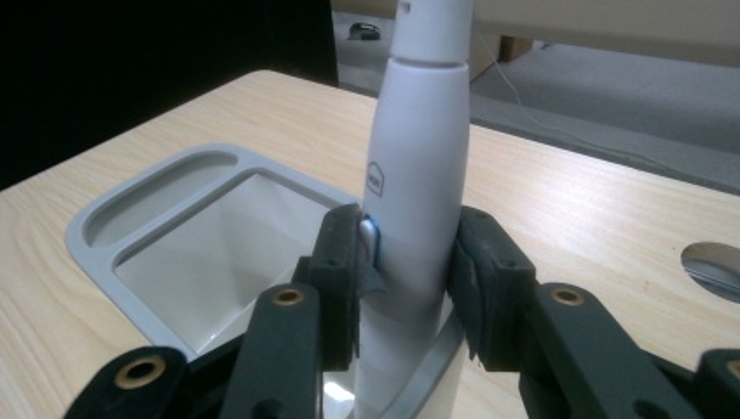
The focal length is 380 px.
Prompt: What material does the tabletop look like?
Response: Wood

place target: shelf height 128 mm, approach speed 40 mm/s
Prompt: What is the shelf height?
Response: The shelf height is 128 mm.

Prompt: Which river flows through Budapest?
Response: The Danube flows through Budapest.

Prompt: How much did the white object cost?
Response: Can't tell from the photo

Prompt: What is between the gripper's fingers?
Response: A white, tapered handheld object

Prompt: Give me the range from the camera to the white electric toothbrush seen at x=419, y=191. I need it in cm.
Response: about 8.1 cm

